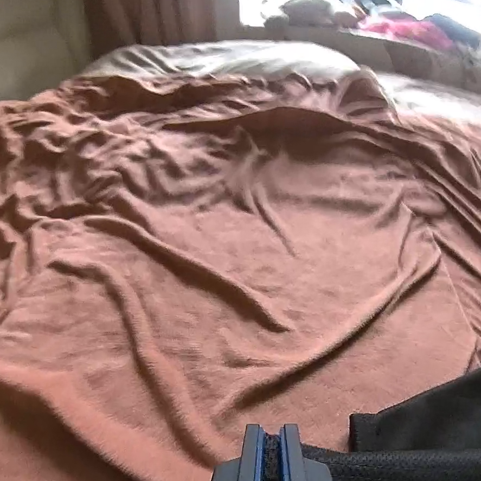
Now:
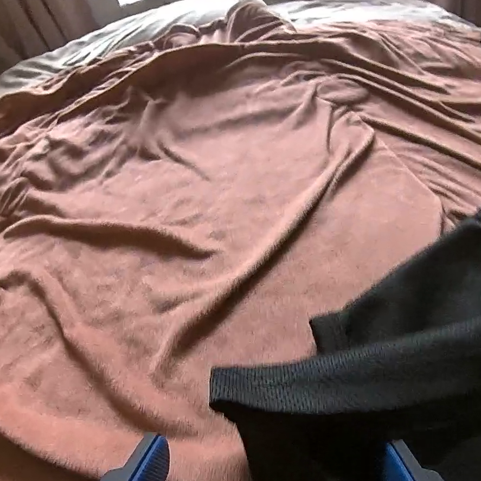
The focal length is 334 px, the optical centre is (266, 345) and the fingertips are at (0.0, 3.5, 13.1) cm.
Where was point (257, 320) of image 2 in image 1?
[309, 400]
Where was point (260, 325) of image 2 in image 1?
[310, 405]
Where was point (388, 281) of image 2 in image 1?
[416, 400]
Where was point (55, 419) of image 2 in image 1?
[112, 422]
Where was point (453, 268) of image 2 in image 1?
[467, 402]
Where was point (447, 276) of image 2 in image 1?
[462, 407]
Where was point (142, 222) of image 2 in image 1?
[228, 274]
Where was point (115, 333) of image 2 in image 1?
[186, 369]
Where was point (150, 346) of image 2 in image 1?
[216, 393]
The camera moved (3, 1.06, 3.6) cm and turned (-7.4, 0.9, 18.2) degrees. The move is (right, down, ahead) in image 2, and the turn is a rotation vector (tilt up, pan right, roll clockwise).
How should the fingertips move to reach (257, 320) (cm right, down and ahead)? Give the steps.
In image 1: (309, 400)
Lens distortion: small
With the camera's turn undone = (309, 400) rotated by (7.4, -0.9, -18.2) degrees = (311, 342)
Disparity in x = 311 − 257 = 54 px
Pixels from centre = 311 − 266 = 45 px
Depth = (focal length × move right − pixels from centre × move ahead) ÷ disparity = (334 × 3 − 45 × 3.6) ÷ 54 = (1002 − 162) ÷ 54 = 840 ÷ 54 = 15.6 cm
Right of the camera = (x − centre x) × depth ÷ focal length = (257 − 266) × 15.6 ÷ 334 = -0.4 cm
Down from the camera = (y − centre y) × depth ÷ focal length = (320 − 345) × 15.6 ÷ 334 = -1.2 cm
From the fingertips = (right, down, depth) − fingertips = (-0.4, -1.2, 15.6) − (0.0, 3.5, 13.1) = (-0.4, -4.7, 2.5) cm
Between the fingers? no
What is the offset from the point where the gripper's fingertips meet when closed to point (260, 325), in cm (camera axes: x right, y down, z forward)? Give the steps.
In image 1: (310, 405)
Lens distortion: small
With the camera's turn undone = (310, 405) rotated by (7.4, -0.9, -18.2) degrees = (314, 346)
Disparity in x = 314 − 260 = 54 px
Pixels from centre = 314 − 266 = 48 px
Depth = (focal length × move right − pixels from centre × move ahead) ÷ disparity = (334 × 3 − 48 × 3.6) ÷ 54 = (1002 − 172.8) ÷ 54 = 829.2 ÷ 54 = 15.4 cm
Right of the camera = (x − centre x) × depth ÷ focal length = (260 − 266) × 15.4 ÷ 334 = -0.3 cm
Down from the camera = (y − centre y) × depth ÷ focal length = (325 − 345) × 15.4 ÷ 334 = -0.9 cm
From the fingertips = (right, down, depth) − fingertips = (-0.3, -0.9, 15.4) − (0.0, 3.5, 13.1) = (-0.3, -4.4, 2.3) cm
Between the fingers? no
